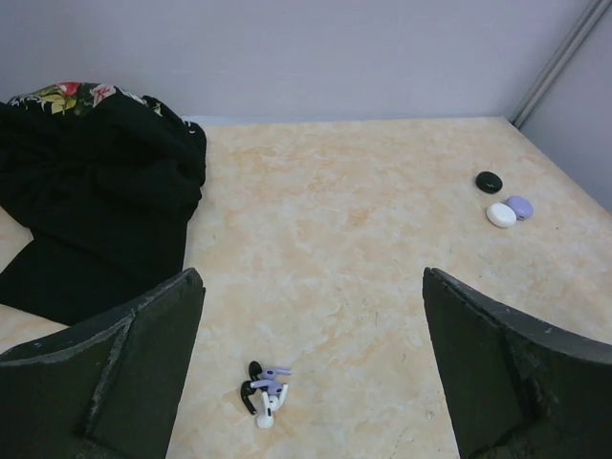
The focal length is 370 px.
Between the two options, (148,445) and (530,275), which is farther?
(530,275)

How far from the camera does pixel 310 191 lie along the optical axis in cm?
59.6

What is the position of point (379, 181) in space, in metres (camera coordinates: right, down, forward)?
(0.118, -0.085, 0.650)

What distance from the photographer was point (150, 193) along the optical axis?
439 mm

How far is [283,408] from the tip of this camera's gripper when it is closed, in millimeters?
280

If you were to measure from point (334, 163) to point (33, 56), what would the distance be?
460 millimetres

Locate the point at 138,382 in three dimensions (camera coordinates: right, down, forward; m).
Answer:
(-0.044, 0.039, 0.095)

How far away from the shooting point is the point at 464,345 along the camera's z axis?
10.8 centimetres

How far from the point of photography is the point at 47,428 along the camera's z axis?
0.065 m

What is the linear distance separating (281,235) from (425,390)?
26.4 centimetres

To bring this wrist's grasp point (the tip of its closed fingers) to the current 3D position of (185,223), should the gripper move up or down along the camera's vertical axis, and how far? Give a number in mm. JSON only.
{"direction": "up", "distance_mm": 28}

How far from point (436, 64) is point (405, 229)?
37.6 centimetres

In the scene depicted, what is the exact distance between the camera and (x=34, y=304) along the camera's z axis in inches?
15.04

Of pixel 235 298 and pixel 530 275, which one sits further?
pixel 530 275

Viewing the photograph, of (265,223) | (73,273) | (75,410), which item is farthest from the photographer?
(265,223)

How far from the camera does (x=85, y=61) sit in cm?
52.9

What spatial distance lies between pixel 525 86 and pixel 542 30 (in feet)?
0.459

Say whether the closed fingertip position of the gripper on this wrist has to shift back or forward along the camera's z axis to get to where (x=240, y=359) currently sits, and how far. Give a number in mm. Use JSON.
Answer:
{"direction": "forward", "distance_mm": 250}

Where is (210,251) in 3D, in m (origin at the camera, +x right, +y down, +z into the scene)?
(-0.129, 0.027, 0.482)

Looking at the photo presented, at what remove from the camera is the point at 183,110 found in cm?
63.6

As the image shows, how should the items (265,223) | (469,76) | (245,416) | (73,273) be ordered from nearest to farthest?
1. (245,416)
2. (73,273)
3. (265,223)
4. (469,76)

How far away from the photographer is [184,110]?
637 mm

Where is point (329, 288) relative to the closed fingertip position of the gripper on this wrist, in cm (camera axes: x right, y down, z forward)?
(2.3, 5.6, 33.4)

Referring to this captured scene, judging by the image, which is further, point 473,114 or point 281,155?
point 473,114

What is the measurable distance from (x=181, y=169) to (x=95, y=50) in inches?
8.71

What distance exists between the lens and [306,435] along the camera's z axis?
14.33 inches

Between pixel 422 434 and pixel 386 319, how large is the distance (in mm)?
132
